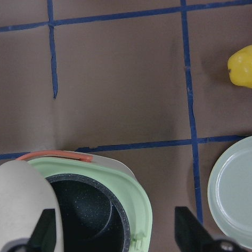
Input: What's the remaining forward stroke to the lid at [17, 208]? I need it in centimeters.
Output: 8.2 centimeters.
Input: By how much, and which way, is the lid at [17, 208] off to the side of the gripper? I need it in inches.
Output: Left 3.5 inches.
